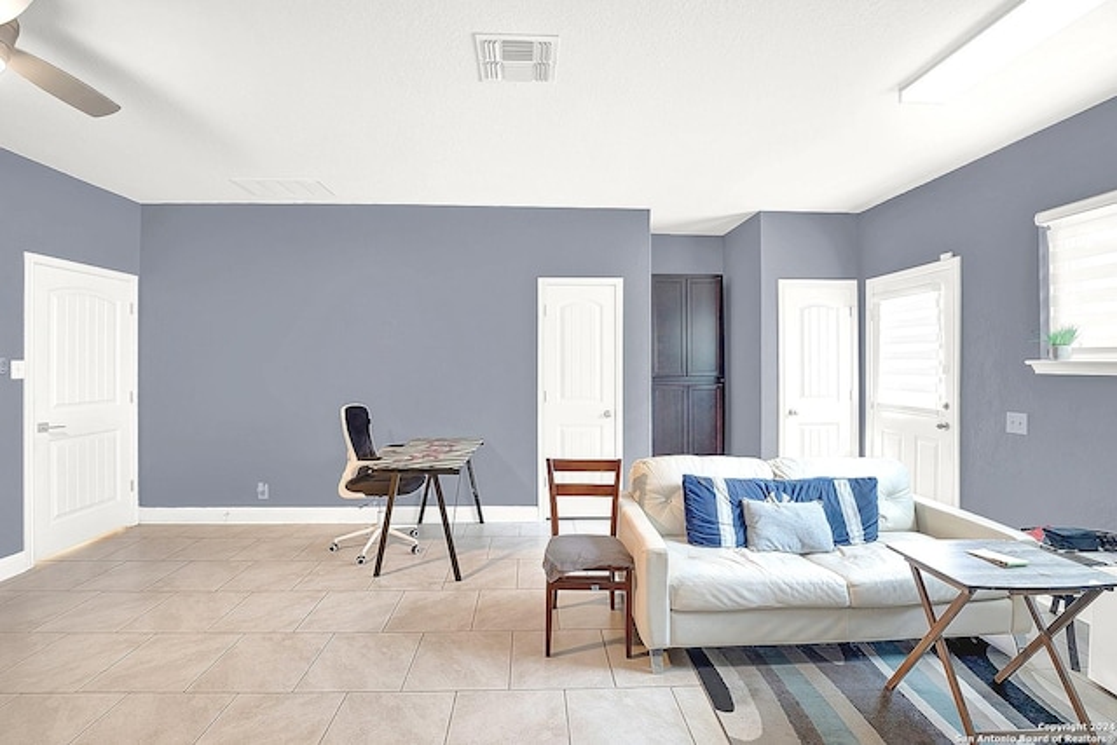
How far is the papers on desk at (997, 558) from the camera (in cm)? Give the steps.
Endpoints: (968, 550), (1024, 566)
Real span ~ 21.8 cm
Span in pixels = sqrt((1024 - 968)**2 + (566 - 550)**2) = 58 px
Focal length ~ 610 px
Distance = focal length * real span / span in pixels = 610 * 21.8 / 58 = 229.3 cm
